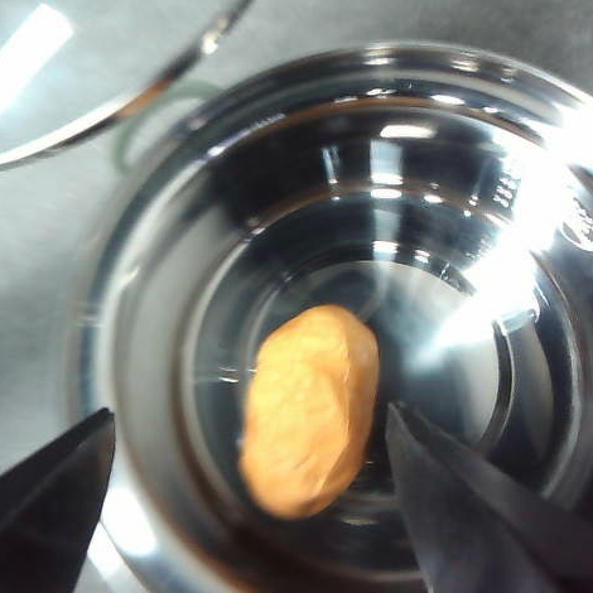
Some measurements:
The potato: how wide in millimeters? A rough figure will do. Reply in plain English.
Around 53 millimeters, I'd say.
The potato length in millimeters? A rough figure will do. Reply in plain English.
Roughly 89 millimeters at its longest.
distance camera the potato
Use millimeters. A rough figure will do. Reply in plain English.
That's 234 millimeters.
